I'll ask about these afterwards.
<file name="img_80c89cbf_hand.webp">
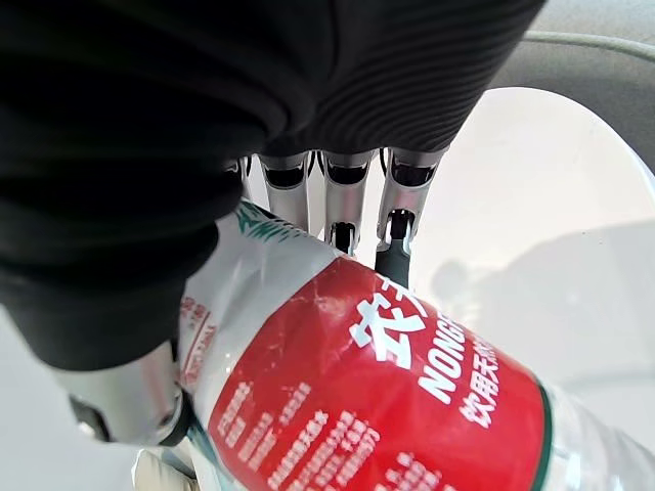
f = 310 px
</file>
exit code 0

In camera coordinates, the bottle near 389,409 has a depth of 68 mm.
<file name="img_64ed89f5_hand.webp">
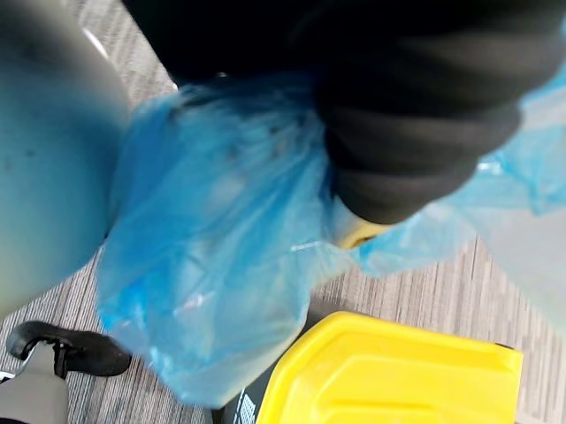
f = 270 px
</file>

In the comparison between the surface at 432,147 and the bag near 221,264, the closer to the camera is the surface at 432,147.
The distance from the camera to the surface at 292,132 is 81 mm.
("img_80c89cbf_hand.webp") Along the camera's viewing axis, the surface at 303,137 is 77 mm out.
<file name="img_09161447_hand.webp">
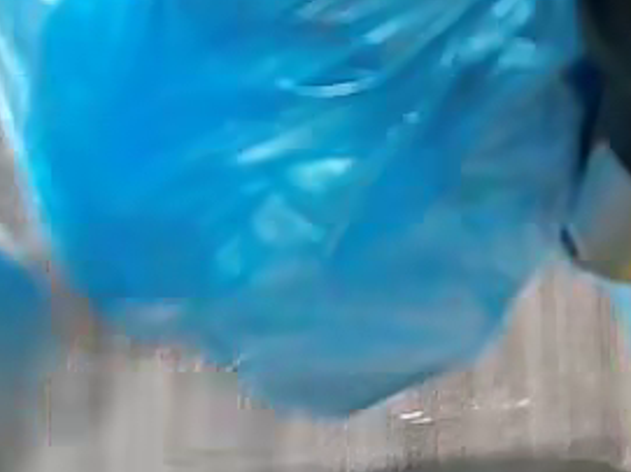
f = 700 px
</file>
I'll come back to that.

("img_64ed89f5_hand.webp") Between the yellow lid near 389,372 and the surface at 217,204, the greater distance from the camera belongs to the yellow lid near 389,372.
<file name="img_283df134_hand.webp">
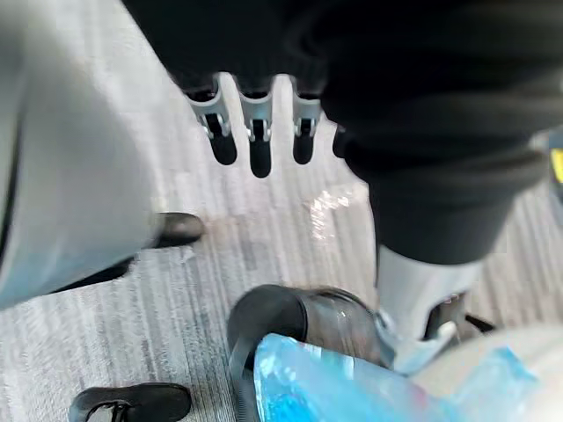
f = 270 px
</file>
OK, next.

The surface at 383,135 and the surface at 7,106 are 159 mm apart.
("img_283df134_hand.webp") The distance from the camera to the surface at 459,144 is 46 mm.
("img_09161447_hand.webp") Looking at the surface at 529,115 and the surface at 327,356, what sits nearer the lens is the surface at 529,115.
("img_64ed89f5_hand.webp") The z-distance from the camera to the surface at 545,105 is 104 mm.
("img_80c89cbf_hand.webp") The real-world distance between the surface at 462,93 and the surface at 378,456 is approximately 78 mm.
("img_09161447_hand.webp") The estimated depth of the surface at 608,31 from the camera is 62 mm.
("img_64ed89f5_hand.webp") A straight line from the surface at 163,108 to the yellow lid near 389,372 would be 272 mm long.
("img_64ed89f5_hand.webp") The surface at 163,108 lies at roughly 79 mm from the camera.
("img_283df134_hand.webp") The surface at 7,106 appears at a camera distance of 115 mm.
